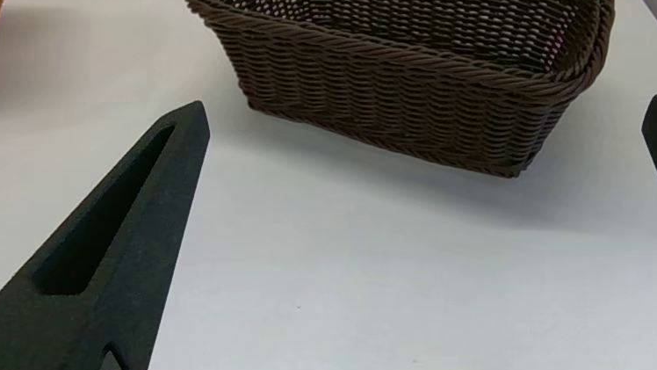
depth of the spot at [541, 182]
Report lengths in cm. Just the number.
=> 37.5
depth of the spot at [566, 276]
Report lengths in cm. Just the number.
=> 31.8
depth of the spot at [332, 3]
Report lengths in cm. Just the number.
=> 52.3
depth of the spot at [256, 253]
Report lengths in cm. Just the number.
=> 34.3
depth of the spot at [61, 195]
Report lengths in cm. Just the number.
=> 38.9
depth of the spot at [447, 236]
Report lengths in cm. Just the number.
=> 34.4
